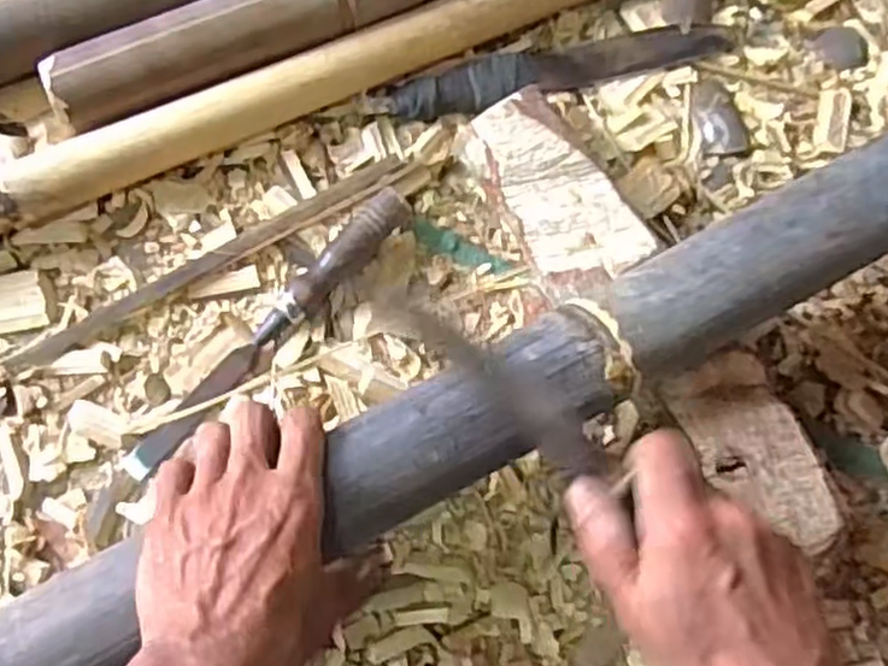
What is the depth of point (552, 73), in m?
0.602
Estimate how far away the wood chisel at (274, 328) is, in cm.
54.5
